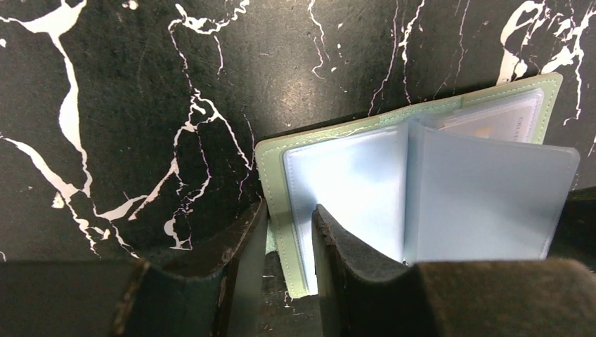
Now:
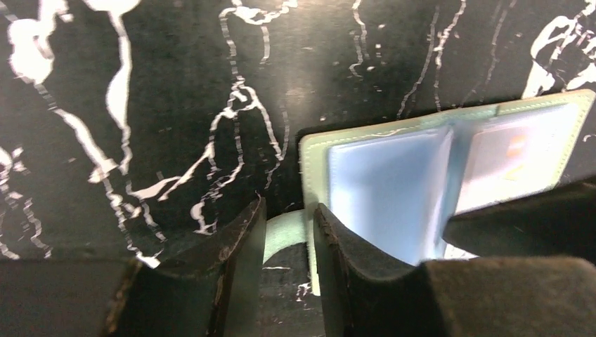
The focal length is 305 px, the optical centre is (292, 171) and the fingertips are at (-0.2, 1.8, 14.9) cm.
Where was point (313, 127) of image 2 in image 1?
[277, 133]
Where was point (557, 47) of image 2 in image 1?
[527, 32]
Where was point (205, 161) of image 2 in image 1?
[171, 177]
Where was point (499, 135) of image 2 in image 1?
[462, 129]
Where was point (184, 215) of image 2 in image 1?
[157, 232]
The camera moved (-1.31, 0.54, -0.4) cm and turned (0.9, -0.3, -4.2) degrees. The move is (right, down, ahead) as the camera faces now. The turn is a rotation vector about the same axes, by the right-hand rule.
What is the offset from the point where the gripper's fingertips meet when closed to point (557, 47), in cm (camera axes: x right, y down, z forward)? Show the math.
Same point in image 1: (527, 32)
Lens distortion: small
Without the rotation = (527, 32) rotated by (-0.9, 0.3, 4.2) degrees = (537, 55)
Disparity in x = 537 − 557 = -20 px
Pixels from centre = 537 − 292 = 245 px
Depth = (focal length × move right − pixels from centre × move ahead) / disparity = (305 × (-1.31) − 245 × (-0.4)) / (-20) = (-399.55 − (-98)) / (-20) = -301.55 / (-20) = 15.1 cm
Right of the camera ≈ 13.3 cm
Down from the camera ≈ -6.3 cm
From the fingertips = (right, down, depth) − fingertips = (13.3, -6.3, 15.1) − (-0.2, 1.8, 14.9) = (13.5, -8.1, 0.2) cm
Between the fingers? no
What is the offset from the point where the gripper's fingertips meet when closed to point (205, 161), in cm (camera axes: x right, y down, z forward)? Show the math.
Same point in image 1: (171, 177)
Lens distortion: small
Without the rotation = (171, 177) rotated by (-0.9, 0.3, 4.2) degrees = (173, 173)
Disparity in x = 173 − 205 = -32 px
Pixels from centre = 173 − 292 = -119 px
Depth = (focal length × move right − pixels from centre × move ahead) / disparity = (305 × (-1.31) − (-119) × (-0.4)) / (-32) = (-399.55 − 47.6) / (-32) = -447.15 / (-32) = 14.0 cm
Right of the camera = (x − centre x) × depth / focal length = (205 − 292) × 14.0 / 305 = -4.0 cm
Down from the camera = (y − centre y) × depth / focal length = (161 − 171) × 14.0 / 305 = -0.5 cm
From the fingertips = (right, down, depth) − fingertips = (-4.0, -0.5, 14.0) − (-0.2, 1.8, 14.9) = (-3.8, -2.3, -0.9) cm
Between the fingers? no
